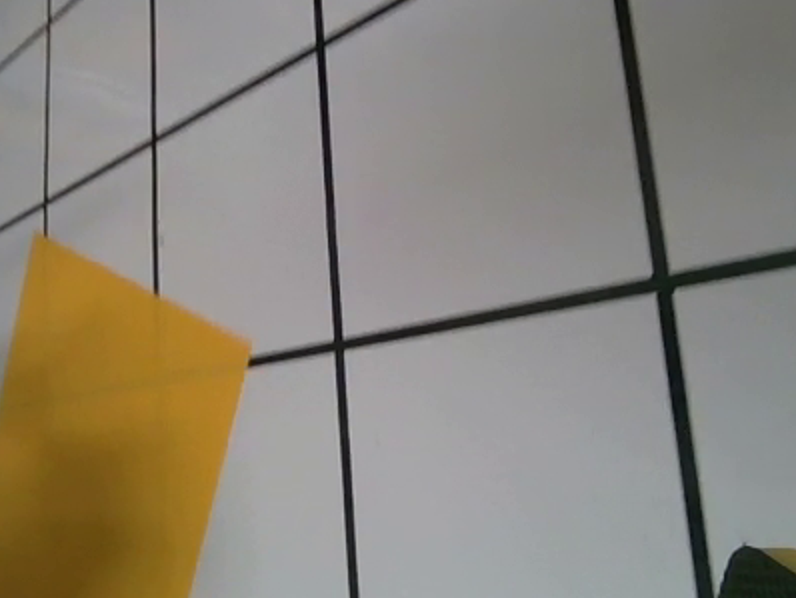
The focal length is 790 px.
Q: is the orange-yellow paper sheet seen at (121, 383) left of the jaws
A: Yep
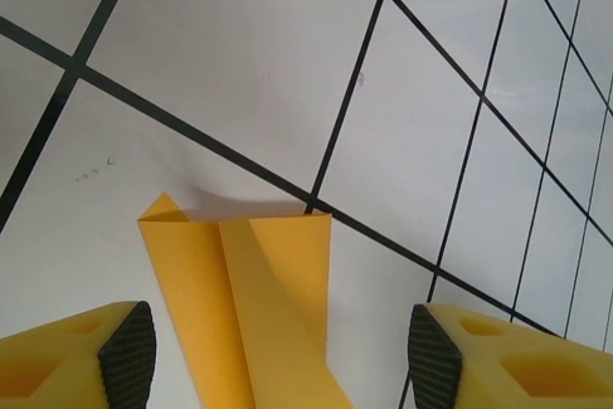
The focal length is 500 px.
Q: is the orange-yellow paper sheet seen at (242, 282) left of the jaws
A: Yep
